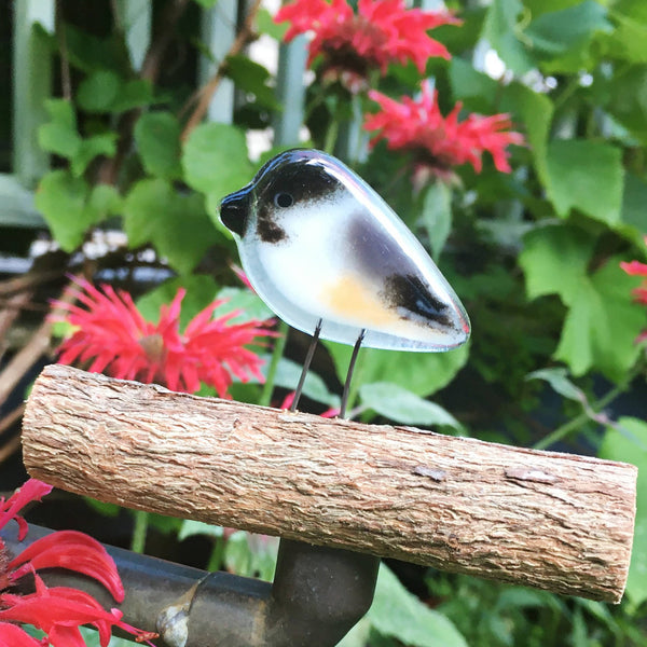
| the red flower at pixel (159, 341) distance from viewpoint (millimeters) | 263 |
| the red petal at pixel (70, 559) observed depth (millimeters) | 216 |
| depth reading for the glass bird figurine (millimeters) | 206 |
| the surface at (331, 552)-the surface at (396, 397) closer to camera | surface at (331, 552) |
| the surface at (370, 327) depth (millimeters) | 212 |
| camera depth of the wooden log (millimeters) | 198 |
